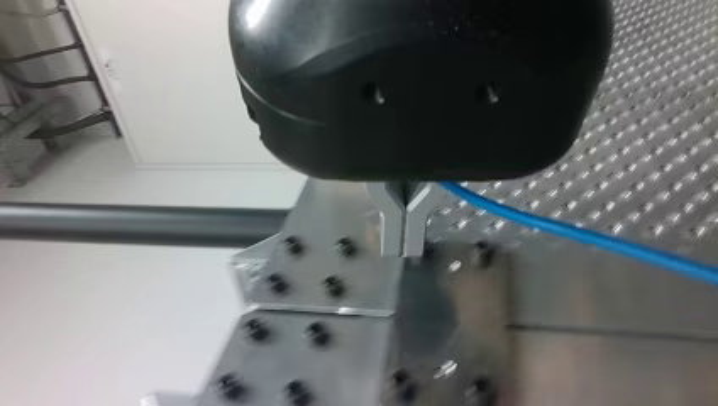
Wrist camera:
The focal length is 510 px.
Determine whether the spot at pixel <229, 242> is located at a distance greater than 0.9 m from the camera.
no
Which is nearer to the camera, would you say: the spot at pixel <281, 305> or the spot at pixel <121, 102>?
the spot at pixel <281, 305>
the depth at the spot at pixel <90, 325>?
approximately 1.22 m
What is the Euclidean distance between the spot at pixel <90, 44> and the spot at pixel <281, 305>?
approximately 1.57 m
Distance from camera: which is greater, the spot at pixel <90, 44> or the spot at pixel <322, 259>?
the spot at pixel <90, 44>
Find the real distance, not the image one, between the spot at pixel <322, 259> and the spot at pixel <90, 325>.
approximately 1.16 m
Quick one: depth of the spot at pixel <182, 293>?
approximately 1.27 m
How far is the spot at pixel <182, 293> away from the spot at pixel <121, 102>?
approximately 0.72 m
